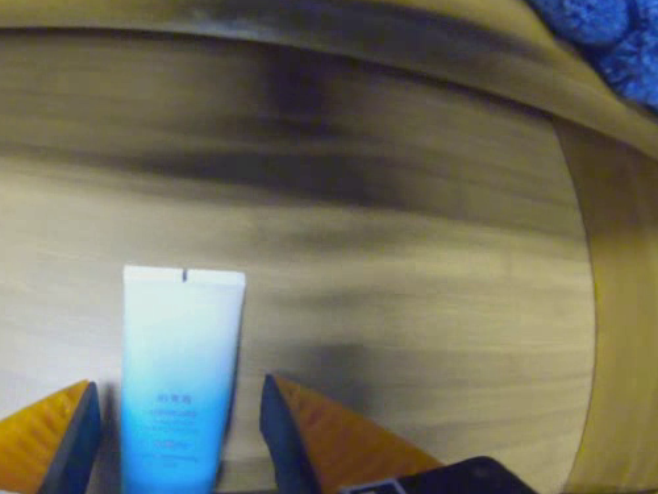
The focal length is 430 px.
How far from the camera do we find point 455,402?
191 millimetres

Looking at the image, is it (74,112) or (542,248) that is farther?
(542,248)

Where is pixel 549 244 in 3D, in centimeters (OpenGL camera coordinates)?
(14.1, 0.0, -24.4)

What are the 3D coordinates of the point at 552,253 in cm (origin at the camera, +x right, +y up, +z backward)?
(14.2, -0.6, -24.2)

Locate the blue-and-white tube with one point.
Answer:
(178,394)

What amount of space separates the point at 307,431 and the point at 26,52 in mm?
265

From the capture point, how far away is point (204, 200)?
185mm

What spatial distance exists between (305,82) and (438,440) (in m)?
0.223

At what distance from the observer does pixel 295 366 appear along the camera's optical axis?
17.3 centimetres

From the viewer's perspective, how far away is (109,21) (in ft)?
0.249

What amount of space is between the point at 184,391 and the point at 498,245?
18.0 centimetres

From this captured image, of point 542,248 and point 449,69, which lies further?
point 542,248

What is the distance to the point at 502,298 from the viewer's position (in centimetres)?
21.8

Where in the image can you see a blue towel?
[608,0]

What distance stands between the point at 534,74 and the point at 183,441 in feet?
0.546

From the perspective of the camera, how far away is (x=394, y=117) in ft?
0.780

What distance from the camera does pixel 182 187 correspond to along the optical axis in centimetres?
18.4

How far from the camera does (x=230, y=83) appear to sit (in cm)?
21.3

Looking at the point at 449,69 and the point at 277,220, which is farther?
the point at 277,220
